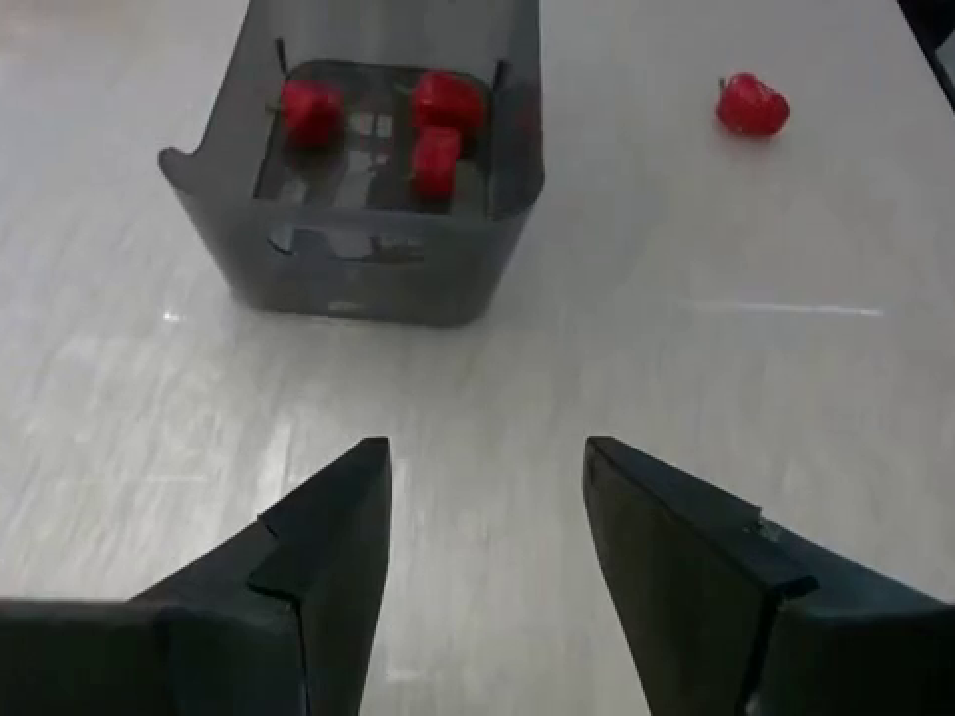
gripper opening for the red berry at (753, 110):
4.0 centimeters.
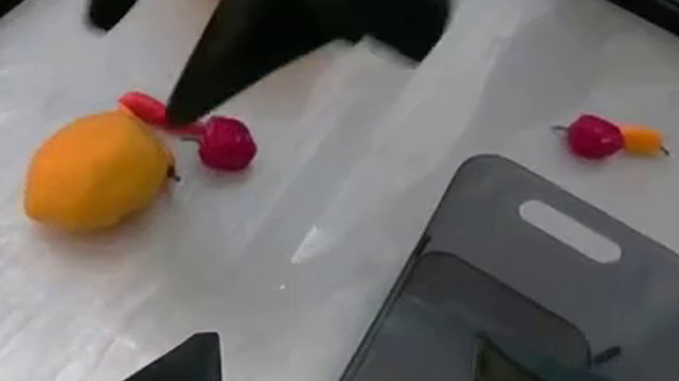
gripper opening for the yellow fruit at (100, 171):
5.5 centimeters.
